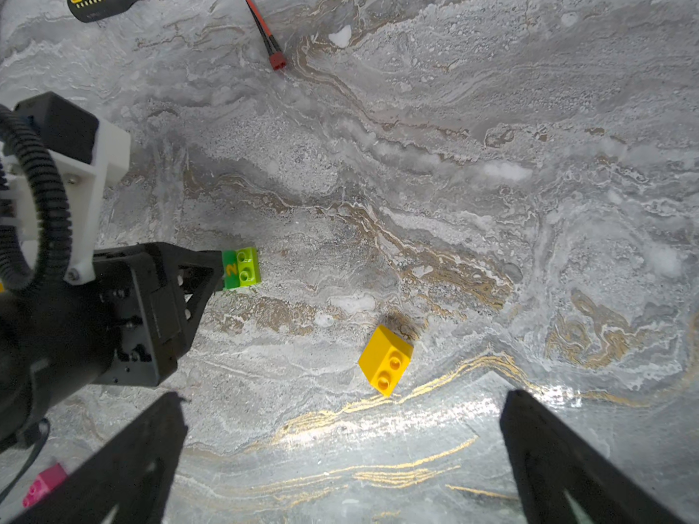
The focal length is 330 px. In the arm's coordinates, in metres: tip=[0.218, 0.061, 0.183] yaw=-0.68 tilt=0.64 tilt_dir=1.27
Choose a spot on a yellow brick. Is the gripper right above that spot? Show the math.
Yellow brick: at (385, 359)
Where the gripper would land: (408, 320)
Error right in the picture ≈ -0.014 m
Error up in the picture ≈ -0.022 m
Picture right, in the arm's axes = (cos(yaw), sin(yaw)) = (cos(-0.68), sin(-0.68)) = (0.778, -0.629)
Picture up, in the arm's axes = (-sin(yaw), cos(yaw)) = (0.629, 0.778)
Move = error right × picture right + error up × picture up = -0.014 × (0.778, -0.629) + (-0.022) × (0.629, 0.778) = (-0.025, -0.008) m
New position = tip + move = (0.218, 0.061) + (-0.025, -0.008) = (0.193, 0.053) m
Length of the move = √((-0.025)² + (-0.008)²) = 0.026 m
Lined up (within 0.02 m)? 0.026 ≥ 0.02, so no
